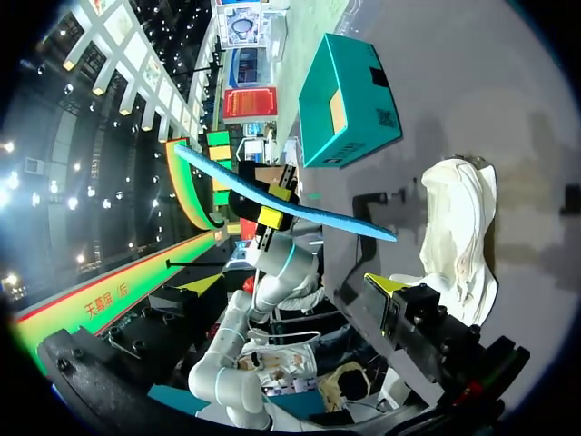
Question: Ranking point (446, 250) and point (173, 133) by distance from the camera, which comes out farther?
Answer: point (173, 133)

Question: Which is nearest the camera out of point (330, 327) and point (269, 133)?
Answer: point (330, 327)

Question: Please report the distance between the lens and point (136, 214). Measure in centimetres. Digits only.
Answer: 487

